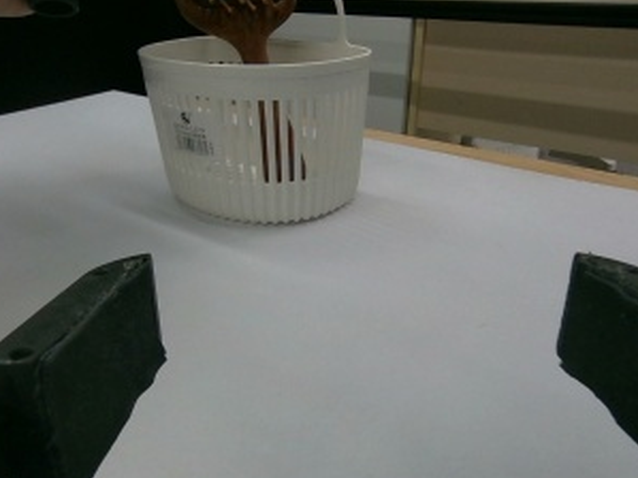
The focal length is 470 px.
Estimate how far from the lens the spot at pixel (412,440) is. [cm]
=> 16.3 centimeters
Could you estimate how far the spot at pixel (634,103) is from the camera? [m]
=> 1.178 meters
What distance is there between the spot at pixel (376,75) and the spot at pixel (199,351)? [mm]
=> 1445 millimeters
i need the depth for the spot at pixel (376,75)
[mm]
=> 1506 millimeters
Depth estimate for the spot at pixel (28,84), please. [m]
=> 0.789 meters
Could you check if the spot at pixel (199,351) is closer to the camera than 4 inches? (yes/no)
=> no
